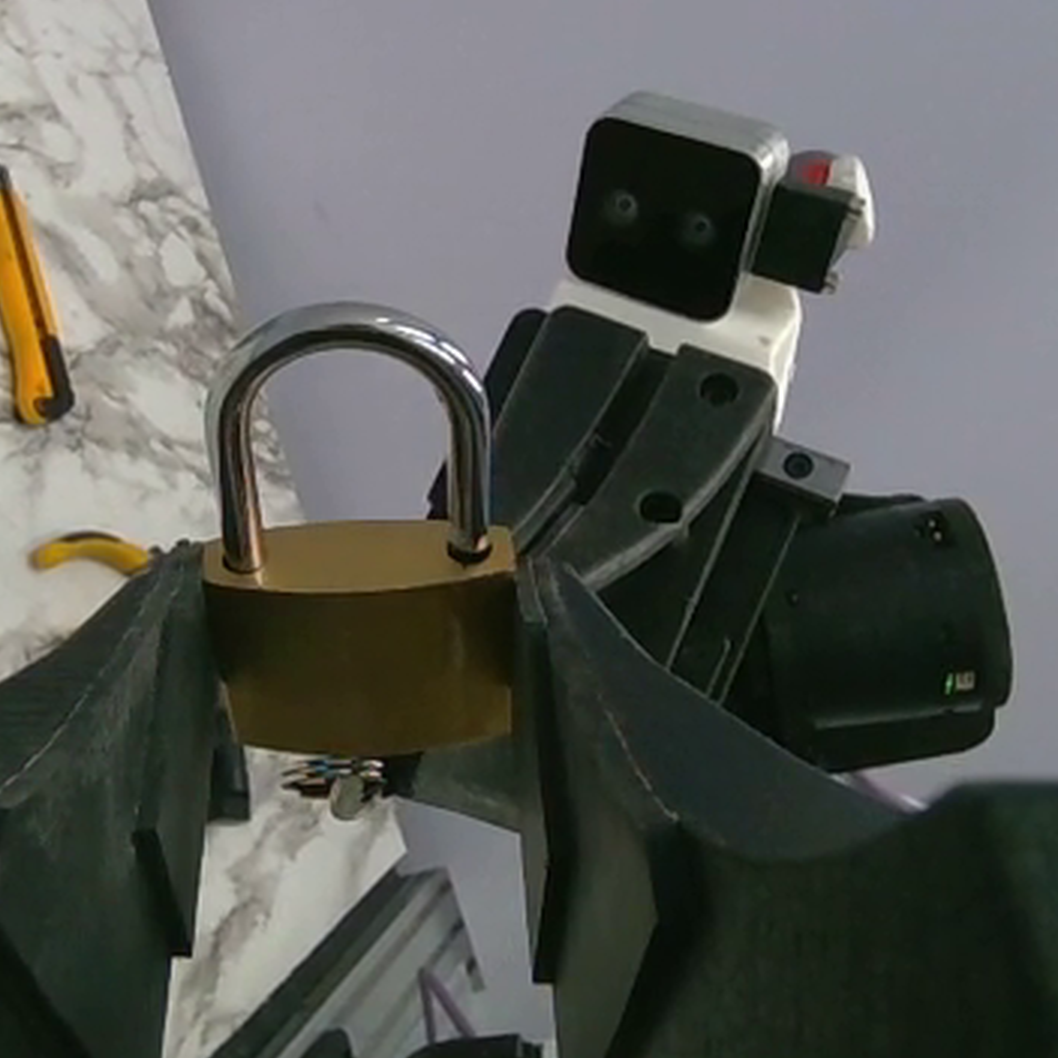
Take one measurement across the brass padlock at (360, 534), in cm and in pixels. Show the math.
Real span ≈ 5.2 cm
Opposite edges: (360, 305), (360, 755)
Apparent span = 755 - 305 = 450 px
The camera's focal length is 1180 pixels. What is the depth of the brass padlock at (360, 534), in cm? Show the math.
Depth = focal length × real span / apparent span = 1180 × 5.2 / 450 = 13.6 cm
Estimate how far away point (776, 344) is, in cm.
27.0
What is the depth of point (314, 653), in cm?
13.1
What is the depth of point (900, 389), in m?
0.752
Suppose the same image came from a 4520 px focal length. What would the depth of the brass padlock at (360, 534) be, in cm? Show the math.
Depth = focal length × real span / apparent span = 4520 × 5.2 / 450 = 52.2 cm
